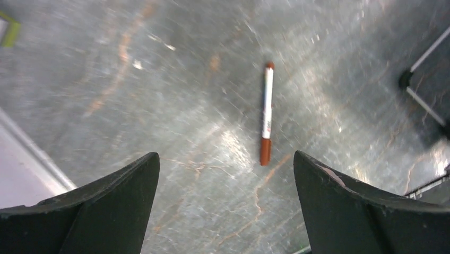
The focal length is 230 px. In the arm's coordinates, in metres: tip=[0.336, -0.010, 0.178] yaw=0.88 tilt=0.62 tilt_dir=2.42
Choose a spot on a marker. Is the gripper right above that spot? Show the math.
Marker: at (265, 159)
Spot straight below the gripper: (223, 109)
Offset right in the picture: about 0.058 m
Offset up in the picture: about -0.072 m
Picture right, in the arm's axes = (cos(yaw), sin(yaw)) = (cos(0.88), sin(0.88)) = (0.637, 0.771)
Picture up, in the arm's axes = (-sin(yaw), cos(yaw)) = (-0.771, 0.637)
Move = offset right * picture right + offset up * picture up = 0.058 * (0.637, 0.771) + (-0.072) * (-0.771, 0.637) = (0.092, -0.001) m
Target = tip + move = (0.336, -0.010) + (0.092, -0.001) = (0.428, -0.011) m
Distance to move = sqrt(0.092^2 + (-0.001)^2) = 0.092 m
Lined up (within 0.02 m)? 0.092 >= 0.02, so no
